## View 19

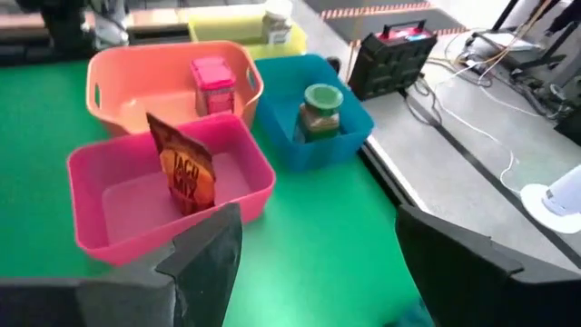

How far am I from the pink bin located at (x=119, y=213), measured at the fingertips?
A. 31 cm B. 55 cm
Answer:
A
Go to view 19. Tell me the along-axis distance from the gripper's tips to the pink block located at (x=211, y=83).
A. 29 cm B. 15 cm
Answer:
A
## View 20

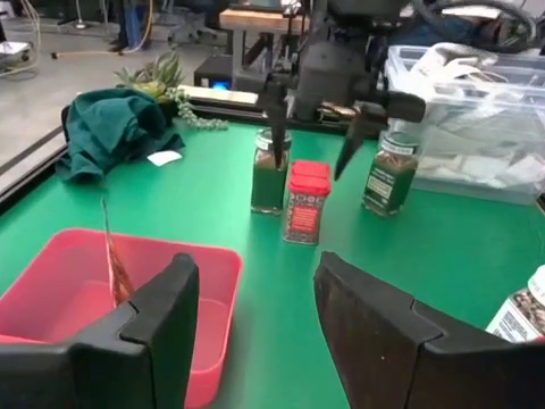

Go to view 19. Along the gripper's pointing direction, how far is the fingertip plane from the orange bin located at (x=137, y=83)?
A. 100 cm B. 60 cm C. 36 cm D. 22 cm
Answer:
C
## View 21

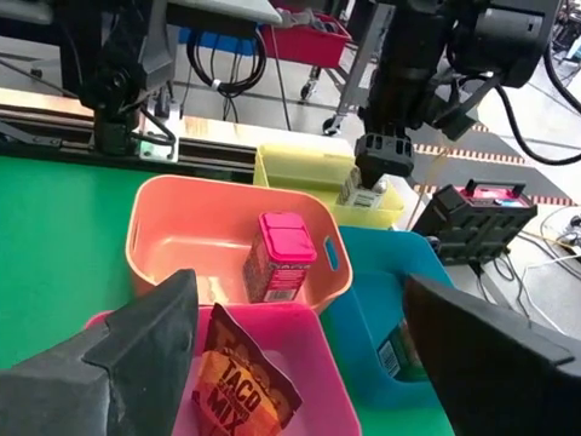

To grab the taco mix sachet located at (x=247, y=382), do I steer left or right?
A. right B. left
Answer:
B
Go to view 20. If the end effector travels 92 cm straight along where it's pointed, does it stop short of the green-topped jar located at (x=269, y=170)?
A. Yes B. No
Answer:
B
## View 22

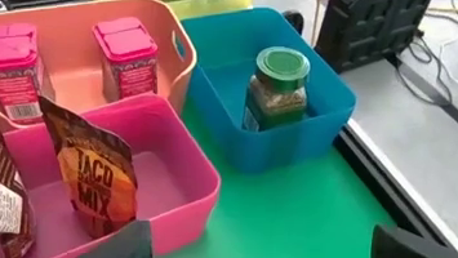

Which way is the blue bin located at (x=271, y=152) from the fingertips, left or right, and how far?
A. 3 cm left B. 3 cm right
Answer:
B
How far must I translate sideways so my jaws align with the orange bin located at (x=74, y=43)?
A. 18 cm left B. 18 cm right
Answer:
A
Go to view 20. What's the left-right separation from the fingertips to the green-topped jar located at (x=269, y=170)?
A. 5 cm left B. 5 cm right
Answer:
B
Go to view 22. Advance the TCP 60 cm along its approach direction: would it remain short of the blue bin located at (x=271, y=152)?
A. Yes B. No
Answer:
B
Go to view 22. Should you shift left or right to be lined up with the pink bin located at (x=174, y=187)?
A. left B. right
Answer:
A
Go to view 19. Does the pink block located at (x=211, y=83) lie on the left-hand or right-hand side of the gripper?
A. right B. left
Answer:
B
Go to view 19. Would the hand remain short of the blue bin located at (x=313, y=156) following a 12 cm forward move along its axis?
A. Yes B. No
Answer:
A
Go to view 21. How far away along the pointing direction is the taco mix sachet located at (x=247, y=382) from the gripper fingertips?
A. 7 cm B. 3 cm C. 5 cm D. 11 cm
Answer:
D
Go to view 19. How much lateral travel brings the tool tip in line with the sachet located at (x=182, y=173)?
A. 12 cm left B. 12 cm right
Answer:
A
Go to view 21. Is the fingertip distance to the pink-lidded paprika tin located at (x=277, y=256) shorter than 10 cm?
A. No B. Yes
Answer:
A
